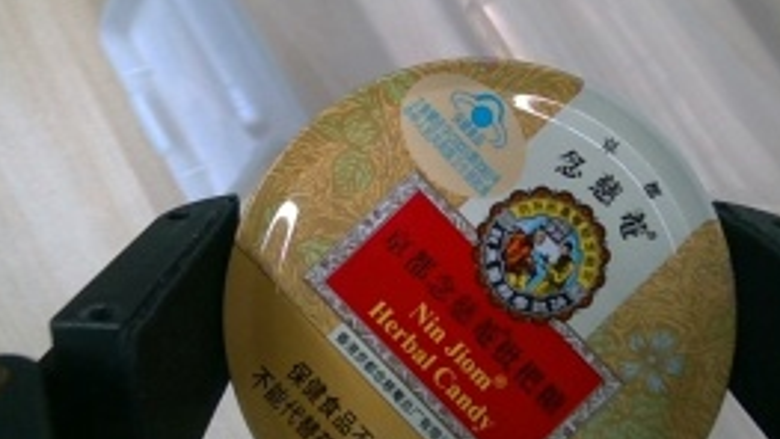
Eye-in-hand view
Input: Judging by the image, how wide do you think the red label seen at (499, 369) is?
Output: 12 millimeters
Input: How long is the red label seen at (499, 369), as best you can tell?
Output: 31 millimeters
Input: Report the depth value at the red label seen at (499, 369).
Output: 75 millimeters
